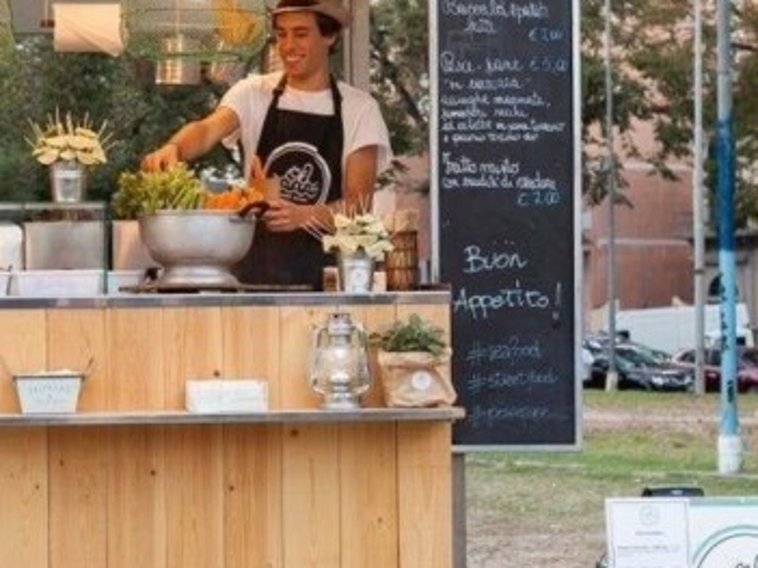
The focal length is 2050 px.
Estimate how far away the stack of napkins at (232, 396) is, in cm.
572.3
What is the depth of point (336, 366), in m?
5.75
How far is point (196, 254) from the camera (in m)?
6.09
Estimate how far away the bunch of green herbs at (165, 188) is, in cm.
625.4
